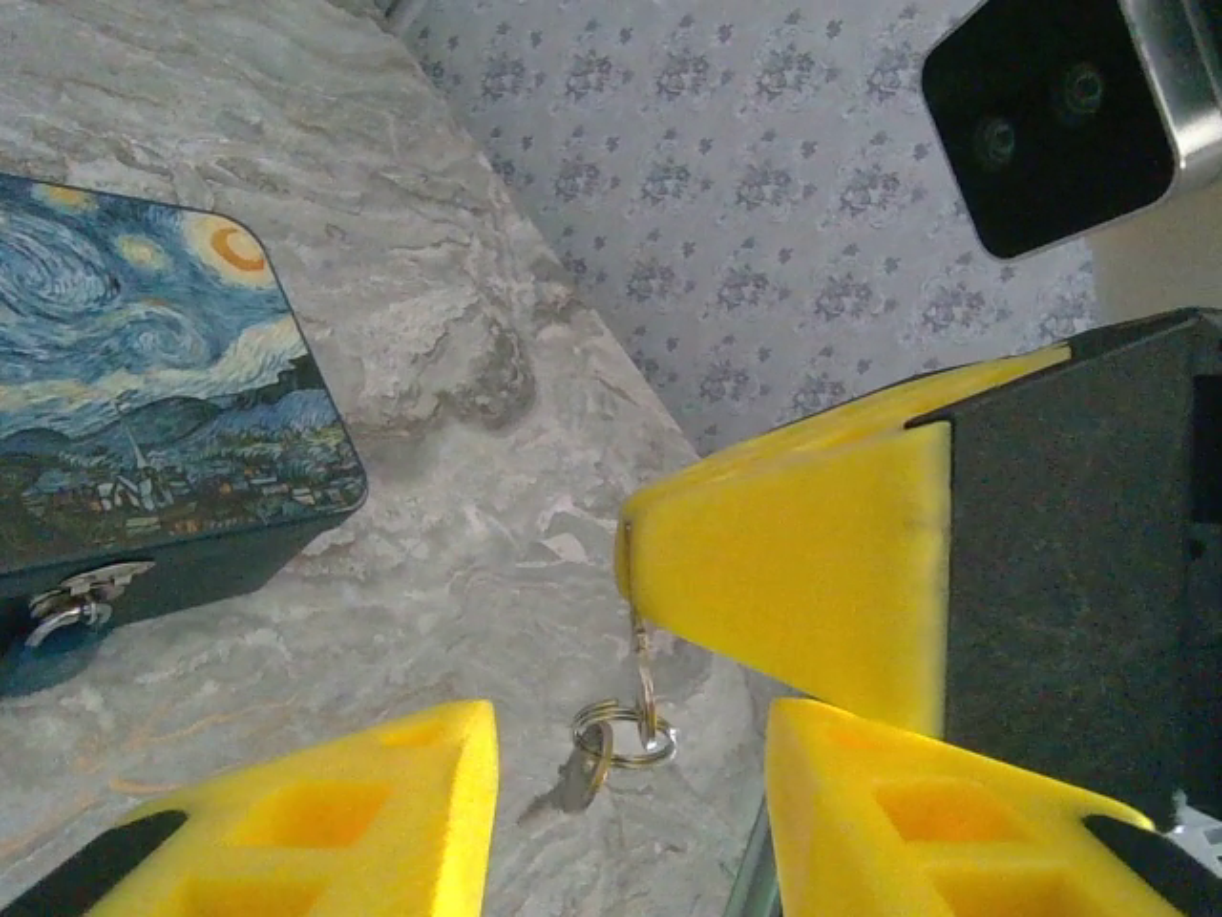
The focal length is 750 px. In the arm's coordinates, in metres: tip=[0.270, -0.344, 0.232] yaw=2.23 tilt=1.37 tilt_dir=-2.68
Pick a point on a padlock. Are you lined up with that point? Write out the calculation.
Padlock: pixel (73, 614)
Where the gripper would land, going straight down: (630, 741)
Offset right in the image ≈ -0.054 m
Offset up in the image ≈ 0.080 m
Image right, in the arm's axes = (cos(yaw), sin(yaw)) = (cos(2.23), sin(2.23)) = (-0.612, 0.790)
Image up, in the arm's axes = (-sin(yaw), cos(yaw)) = (-0.790, -0.612)
Move = offset right × image right + offset up × image up = -0.054 × (-0.612, 0.790) + 0.080 × (-0.790, -0.612) = (-0.030, -0.092) m
New position = tip + move = (0.270, -0.344) + (-0.030, -0.092) = (0.240, -0.436) m
Distance to move = √((-0.030)² + (-0.092)²) = 0.097 m
Lined up (within 0.02 m)? 0.097 ≥ 0.02, so no
